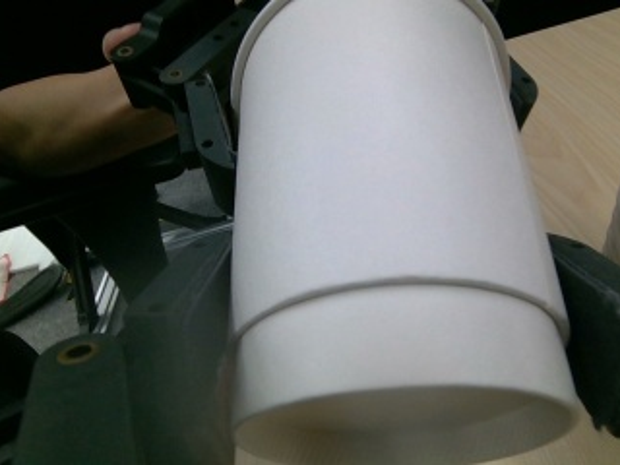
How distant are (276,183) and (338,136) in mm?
12

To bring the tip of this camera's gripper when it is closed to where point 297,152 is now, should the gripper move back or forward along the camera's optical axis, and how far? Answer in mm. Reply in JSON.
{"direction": "back", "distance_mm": 43}

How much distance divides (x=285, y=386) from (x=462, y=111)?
52 mm

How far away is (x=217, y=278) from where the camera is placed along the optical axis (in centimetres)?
7.5

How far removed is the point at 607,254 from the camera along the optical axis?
0.187 m

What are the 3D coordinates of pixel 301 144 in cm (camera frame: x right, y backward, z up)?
(-0.1, -6.9, 1.4)

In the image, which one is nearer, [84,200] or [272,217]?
[272,217]

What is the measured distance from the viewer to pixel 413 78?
7.0 centimetres

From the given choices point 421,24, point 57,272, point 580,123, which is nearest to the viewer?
point 421,24

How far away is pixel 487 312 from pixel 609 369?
2.9cm

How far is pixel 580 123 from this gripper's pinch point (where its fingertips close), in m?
0.317

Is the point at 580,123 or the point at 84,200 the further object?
the point at 84,200

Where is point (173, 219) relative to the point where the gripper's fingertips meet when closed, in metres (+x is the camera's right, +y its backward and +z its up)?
(-0.458, -1.298, 0.047)

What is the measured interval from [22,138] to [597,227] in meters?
0.441

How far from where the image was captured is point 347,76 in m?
0.071

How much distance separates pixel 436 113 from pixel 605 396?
54mm

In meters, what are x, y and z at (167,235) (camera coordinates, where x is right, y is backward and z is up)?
(-0.465, -1.430, -0.010)

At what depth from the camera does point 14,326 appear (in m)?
1.343

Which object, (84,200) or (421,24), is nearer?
(421,24)

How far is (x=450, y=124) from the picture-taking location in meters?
0.067

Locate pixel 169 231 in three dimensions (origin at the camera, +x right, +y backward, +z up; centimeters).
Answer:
(-46.4, -144.4, 0.3)

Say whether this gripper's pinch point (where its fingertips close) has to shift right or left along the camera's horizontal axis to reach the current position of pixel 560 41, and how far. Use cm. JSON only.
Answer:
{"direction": "right", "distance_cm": 25.7}

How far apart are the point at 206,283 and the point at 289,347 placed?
2.2 cm

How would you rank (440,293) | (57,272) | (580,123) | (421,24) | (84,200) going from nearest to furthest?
(440,293)
(421,24)
(580,123)
(84,200)
(57,272)

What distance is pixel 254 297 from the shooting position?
6.3 cm

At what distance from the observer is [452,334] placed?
0.051m

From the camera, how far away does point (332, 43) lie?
0.076 meters
